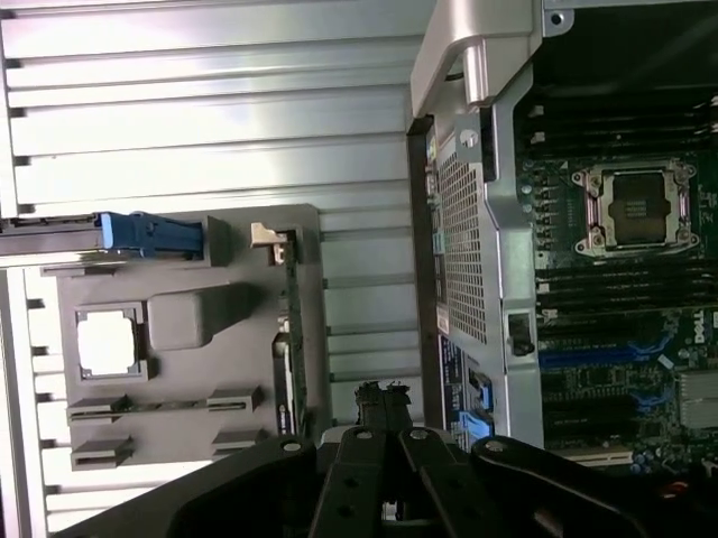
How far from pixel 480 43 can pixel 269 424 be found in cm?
31.4

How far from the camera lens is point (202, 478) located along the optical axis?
0.088 m

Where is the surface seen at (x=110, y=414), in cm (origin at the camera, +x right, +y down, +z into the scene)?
(-19.2, 10.9, 34.0)

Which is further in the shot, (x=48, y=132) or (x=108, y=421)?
(x=48, y=132)

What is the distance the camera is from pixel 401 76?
364 mm

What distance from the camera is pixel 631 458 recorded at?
13.71 inches

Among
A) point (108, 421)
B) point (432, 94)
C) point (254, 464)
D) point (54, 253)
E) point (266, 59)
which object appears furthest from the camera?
point (266, 59)

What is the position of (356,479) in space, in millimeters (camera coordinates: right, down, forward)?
(0, 40, 86)

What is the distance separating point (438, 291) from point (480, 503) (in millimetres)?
277

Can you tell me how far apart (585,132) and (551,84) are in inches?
2.00

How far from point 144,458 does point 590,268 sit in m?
0.401

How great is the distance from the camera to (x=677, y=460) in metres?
0.362

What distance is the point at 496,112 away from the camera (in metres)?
0.217

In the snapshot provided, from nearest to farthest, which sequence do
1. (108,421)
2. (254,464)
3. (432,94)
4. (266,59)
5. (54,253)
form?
(254,464) → (54,253) → (432,94) → (108,421) → (266,59)

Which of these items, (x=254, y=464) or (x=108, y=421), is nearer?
(x=254, y=464)

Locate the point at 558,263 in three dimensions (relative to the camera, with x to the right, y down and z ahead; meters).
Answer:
(0.161, -0.009, 0.354)

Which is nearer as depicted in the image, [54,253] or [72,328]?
[54,253]

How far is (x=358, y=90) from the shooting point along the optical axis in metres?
0.365

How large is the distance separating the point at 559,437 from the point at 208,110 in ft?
1.301

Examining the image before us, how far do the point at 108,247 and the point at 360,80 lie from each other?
0.248 m

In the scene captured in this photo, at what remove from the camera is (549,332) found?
355 mm

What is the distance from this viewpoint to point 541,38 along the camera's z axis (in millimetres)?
203

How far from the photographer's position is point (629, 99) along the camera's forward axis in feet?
1.147
